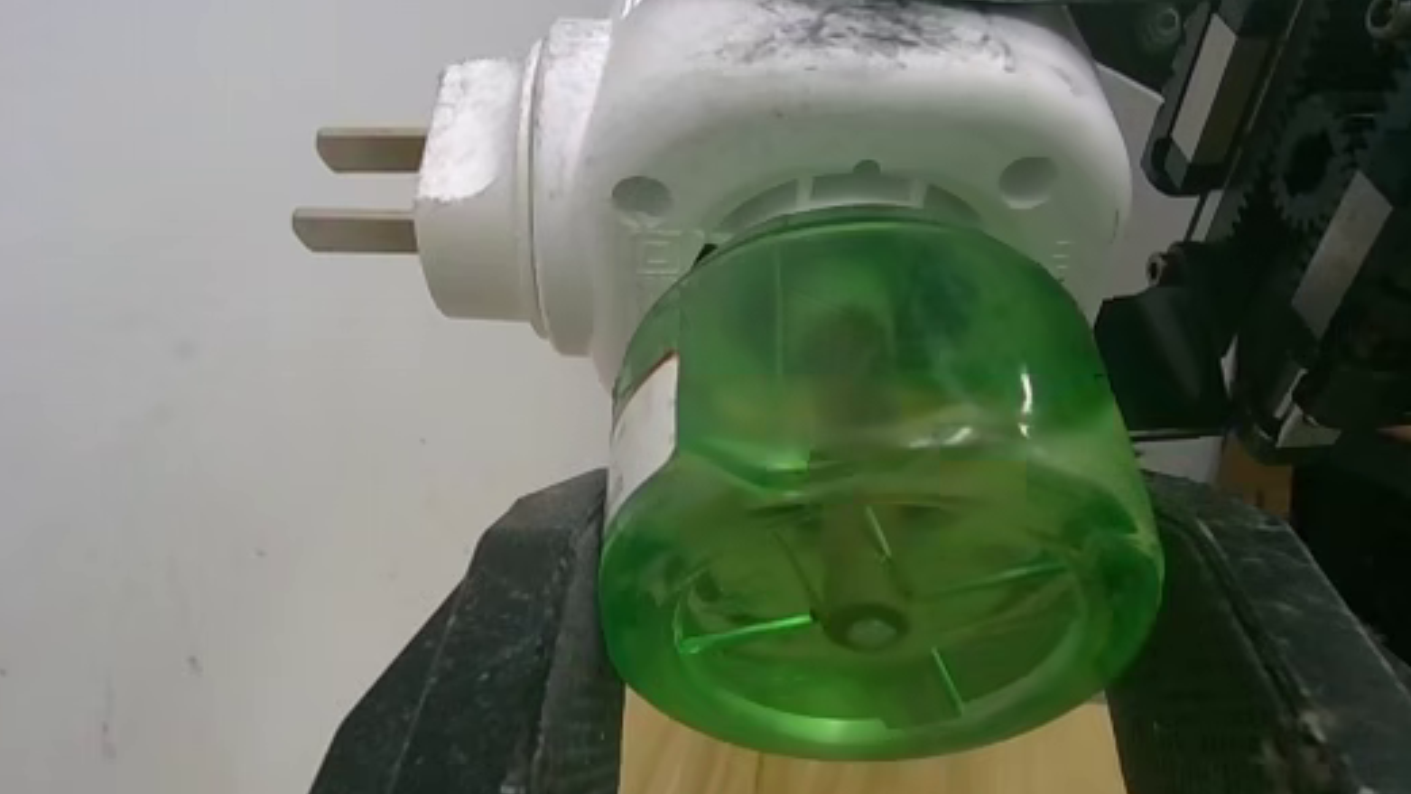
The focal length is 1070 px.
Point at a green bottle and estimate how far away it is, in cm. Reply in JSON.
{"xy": [884, 551], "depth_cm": 7.3}
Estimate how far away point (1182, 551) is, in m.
0.076
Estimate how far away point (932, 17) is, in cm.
8.7
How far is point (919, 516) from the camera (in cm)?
7.1
